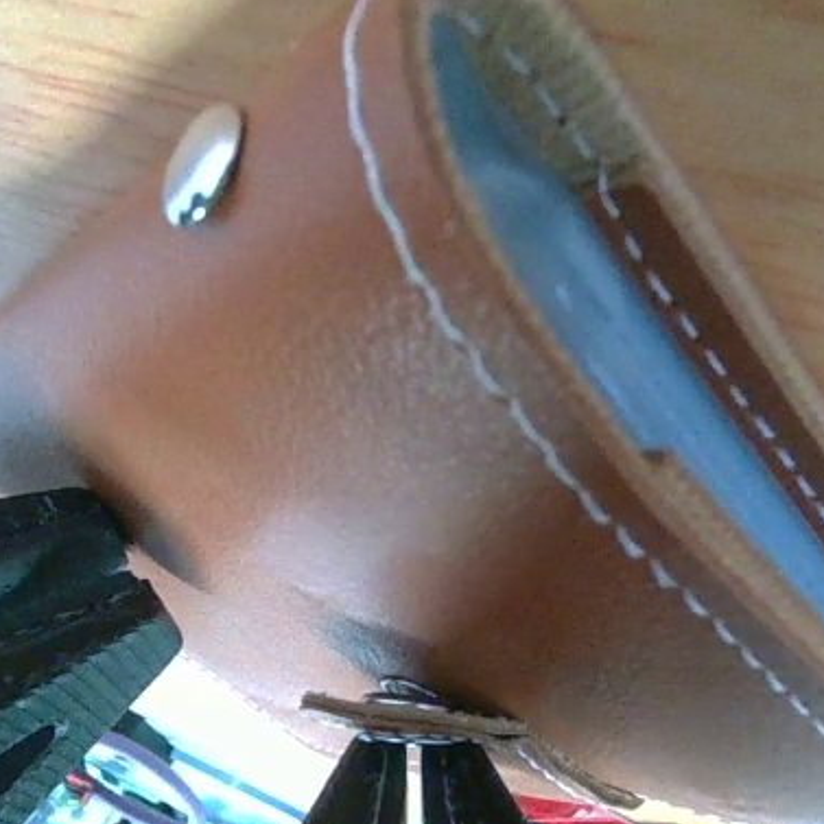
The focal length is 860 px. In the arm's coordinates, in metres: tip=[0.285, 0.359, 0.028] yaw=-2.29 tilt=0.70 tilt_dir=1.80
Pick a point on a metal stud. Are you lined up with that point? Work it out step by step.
Metal stud: pixel (184, 210)
Where the gripper would land, going straight down: (486, 620)
Error right in the image ≈ -0.019 m
Error up in the image ≈ 0.064 m
Image right, in the arm's axes = (cos(yaw), sin(yaw)) = (cos(-2.29), sin(-2.29)) = (-0.659, -0.752)
Image up, in the arm's axes = (-sin(yaw), cos(yaw)) = (0.752, -0.659)
Move = error right × image right + error up × image up = -0.019 × (-0.659, -0.752) + 0.064 × (0.752, -0.659) = (0.061, -0.028) m
New position = tip + move = (0.285, 0.359) + (0.061, -0.028) = (0.346, 0.331) m
Length of the move = √(0.061² + (-0.028)²) = 0.067 m
Lined up (within 0.02 m)? 0.067 ≥ 0.02, so no
